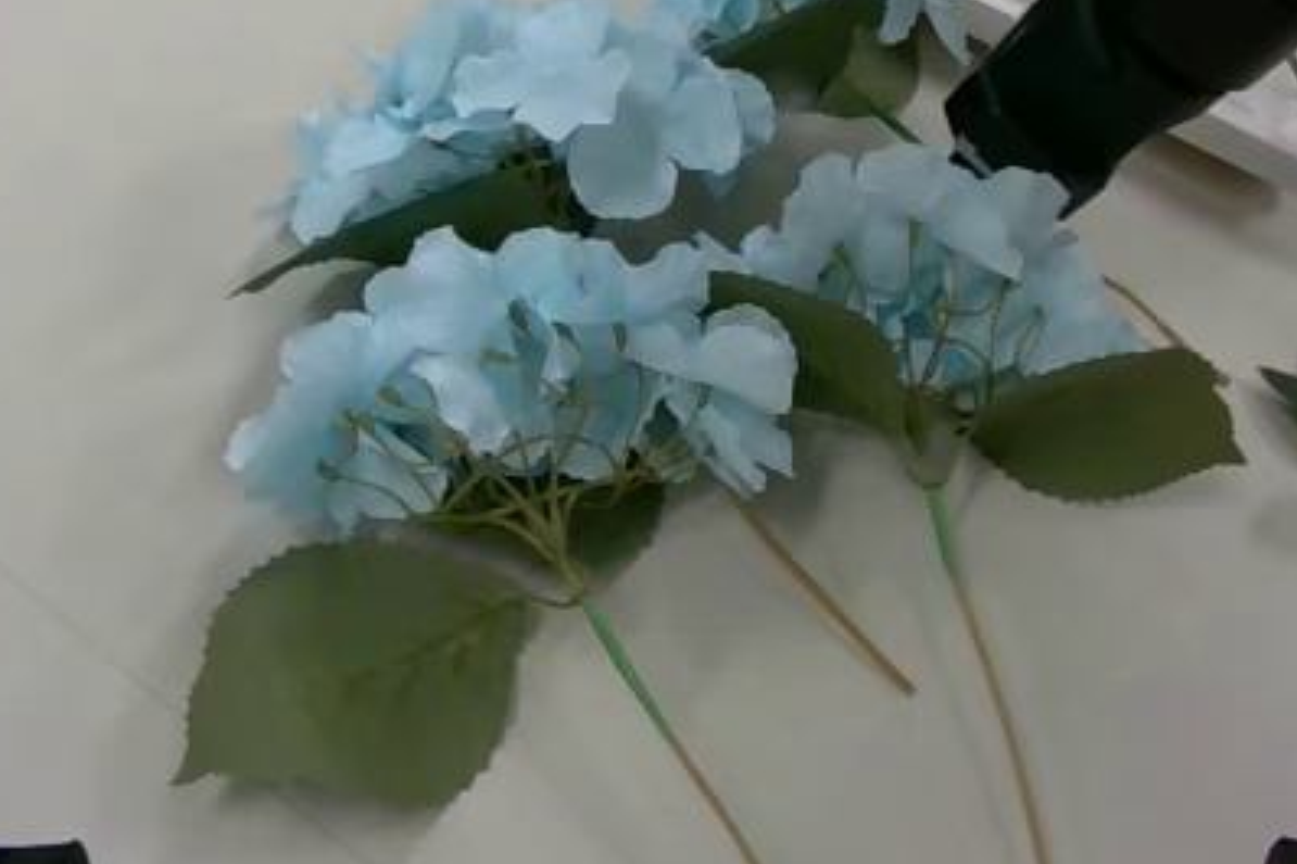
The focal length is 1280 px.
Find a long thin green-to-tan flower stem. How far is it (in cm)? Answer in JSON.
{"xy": [597, 621], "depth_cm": 40.2}
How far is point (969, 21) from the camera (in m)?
0.64
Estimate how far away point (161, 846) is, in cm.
33.3
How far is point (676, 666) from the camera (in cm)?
40.3
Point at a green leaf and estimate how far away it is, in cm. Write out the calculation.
Position in the image: (363, 663)
Endpoints: (206, 652), (514, 684)
Span in the image = sqrt((514 - 206)^2 + (684 - 652)^2) = 310 px
True span: about 9.0 cm
Distance from the camera = focal length * true span / span in the image = 1280 * 9.0 / 310 = 37.2 cm
